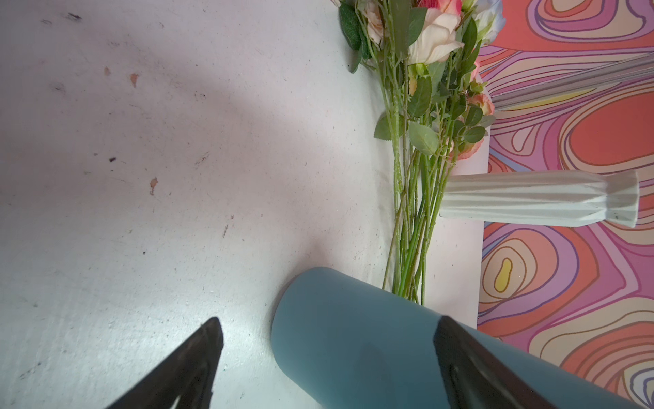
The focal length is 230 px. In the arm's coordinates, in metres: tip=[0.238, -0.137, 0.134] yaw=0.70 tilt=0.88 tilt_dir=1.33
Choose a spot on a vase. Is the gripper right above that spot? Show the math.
Vase: at (353, 347)
Where the gripper would land: (222, 269)
Offset right in the image ≈ 0.050 m
Offset up in the image ≈ -0.040 m
Image right, in the arm's axes = (cos(yaw), sin(yaw)) = (cos(0.70), sin(0.70)) = (0.765, 0.644)
Image up, in the arm's axes = (-sin(yaw), cos(yaw)) = (-0.644, 0.765)
Move = offset right * image right + offset up * image up = 0.050 * (0.765, 0.644) + (-0.040) * (-0.644, 0.765) = (0.064, 0.002) m
Goal = tip + move = (0.238, -0.137) + (0.064, 0.002) = (0.302, -0.135) m
Distance to move = sqrt(0.064^2 + 0.002^2) = 0.064 m
Lined up (within 0.02 m)? 0.064 >= 0.02, so no
